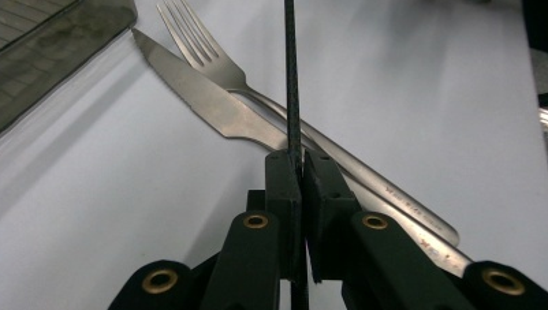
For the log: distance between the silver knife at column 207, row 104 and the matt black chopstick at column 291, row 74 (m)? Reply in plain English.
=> In the real scene, the silver knife at column 207, row 104 and the matt black chopstick at column 291, row 74 are separated by 0.054 m, point to point.
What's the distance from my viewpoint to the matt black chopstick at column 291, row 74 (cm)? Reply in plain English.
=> The matt black chopstick at column 291, row 74 sits 12.8 cm from the camera.
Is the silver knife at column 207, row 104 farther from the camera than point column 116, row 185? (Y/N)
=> Y
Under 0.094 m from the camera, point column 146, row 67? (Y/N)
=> N
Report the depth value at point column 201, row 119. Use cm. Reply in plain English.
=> The distance between the lens and point column 201, row 119 is 15.7 cm.
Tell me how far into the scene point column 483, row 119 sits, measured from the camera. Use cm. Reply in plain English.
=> The z-distance from the camera to point column 483, row 119 is 18.0 cm.
